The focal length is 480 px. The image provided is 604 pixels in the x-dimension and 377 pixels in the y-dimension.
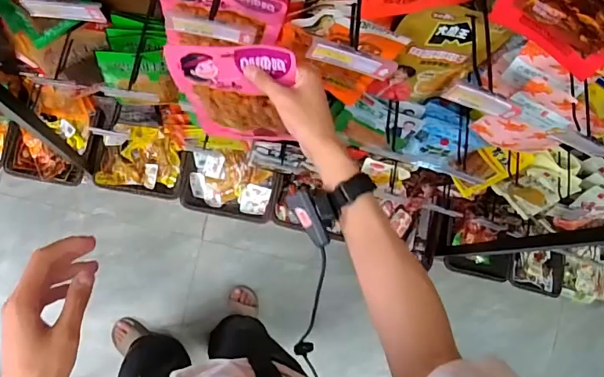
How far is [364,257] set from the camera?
52.5 centimetres

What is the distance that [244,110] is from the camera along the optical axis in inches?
26.86

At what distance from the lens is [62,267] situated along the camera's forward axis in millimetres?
395

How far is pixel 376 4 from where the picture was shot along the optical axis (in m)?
0.530

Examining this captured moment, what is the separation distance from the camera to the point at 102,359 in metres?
1.521

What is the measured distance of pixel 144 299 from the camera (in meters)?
1.564

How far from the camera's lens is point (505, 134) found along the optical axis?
776 millimetres

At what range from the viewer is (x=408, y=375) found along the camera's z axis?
47.2 cm

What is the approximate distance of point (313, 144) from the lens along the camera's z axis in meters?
0.556
